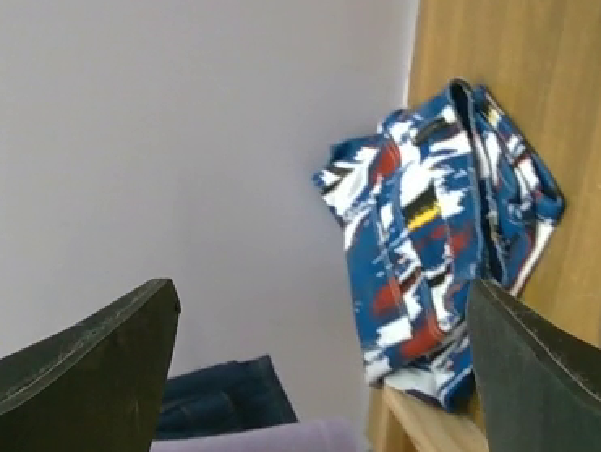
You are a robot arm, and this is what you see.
[request] Camera-to-pixel (x=481, y=59) range, in inches? Just the number.
[reply] 20.2
[request] Need depth of pixel (x=162, y=75) from the camera. (in inches) Just the number.
[reply] 25.4
[request] How far is pixel (x=342, y=399) from where the picture was taken, in inches? Just the number.
[reply] 32.4
[request] what depth is pixel (x=493, y=247) at
(in inches) Just the number.
[reply] 18.3
[request] Depth check: which is nearer the camera, pixel (x=12, y=49) or pixel (x=567, y=307)?
[reply] pixel (x=567, y=307)
[request] How far away from the viewer does pixel (x=389, y=242) sit, in inches? Just the number.
[reply] 22.3
[request] Length of the straight line joining pixel (x=481, y=59) and pixel (x=342, y=399), in inches? Just the number.
[reply] 19.2
